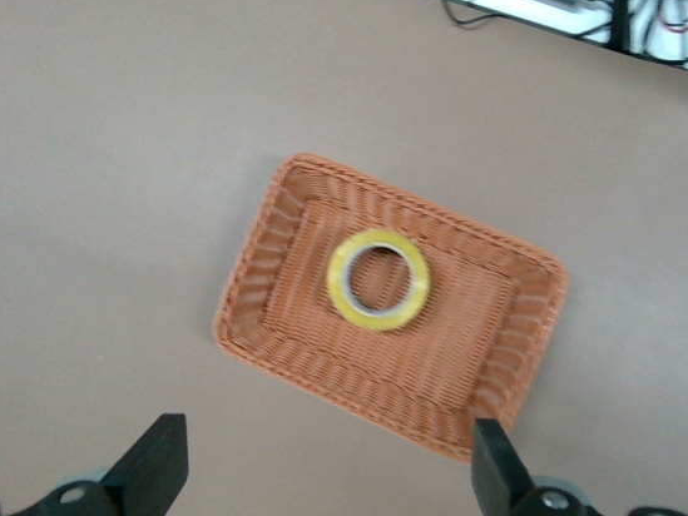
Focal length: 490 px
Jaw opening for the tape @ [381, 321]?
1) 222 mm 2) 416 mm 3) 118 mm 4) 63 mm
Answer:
3) 118 mm
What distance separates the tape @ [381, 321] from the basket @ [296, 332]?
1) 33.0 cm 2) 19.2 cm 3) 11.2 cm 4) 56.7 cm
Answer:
3) 11.2 cm
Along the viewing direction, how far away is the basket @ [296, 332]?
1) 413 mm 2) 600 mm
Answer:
2) 600 mm
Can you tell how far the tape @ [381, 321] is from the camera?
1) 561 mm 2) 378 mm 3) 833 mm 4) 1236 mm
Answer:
1) 561 mm
